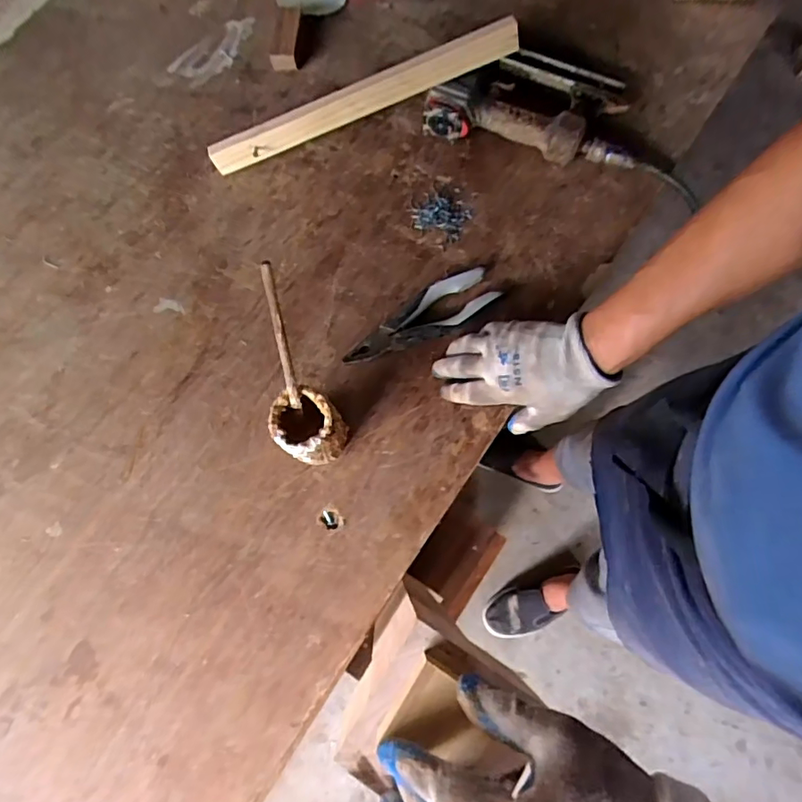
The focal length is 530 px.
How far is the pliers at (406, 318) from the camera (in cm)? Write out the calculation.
Opposite edges: (350, 363), (483, 266)
Actual span across the line of sight ≈ 18.2 cm
Apparent span = sqrt((483 - 350)^2 + (363 - 266)^2) = 165 px
Distance from the camera = focal length * actual span / apparent span = 530 * 18.2 / 165 = 58.5 cm
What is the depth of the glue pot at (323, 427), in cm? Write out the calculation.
Opposite edges: (267, 427), (348, 427)
Actual span across the line of sight ≈ 8.2 cm
Apparent span = 348 - 267 = 81 px
Distance from the camera = focal length * actual span / apparent span = 530 * 8.2 / 81 = 53.7 cm
